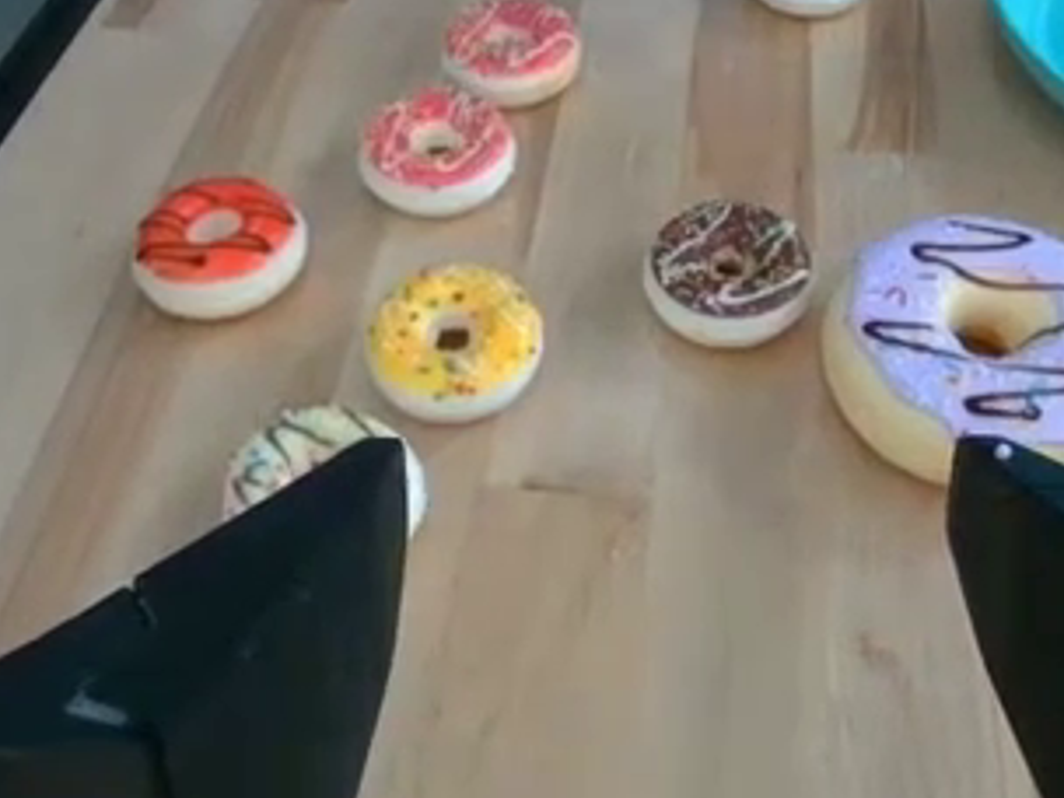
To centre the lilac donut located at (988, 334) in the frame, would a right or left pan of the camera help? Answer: right
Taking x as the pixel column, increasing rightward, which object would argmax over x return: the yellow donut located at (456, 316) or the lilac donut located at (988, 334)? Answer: the lilac donut
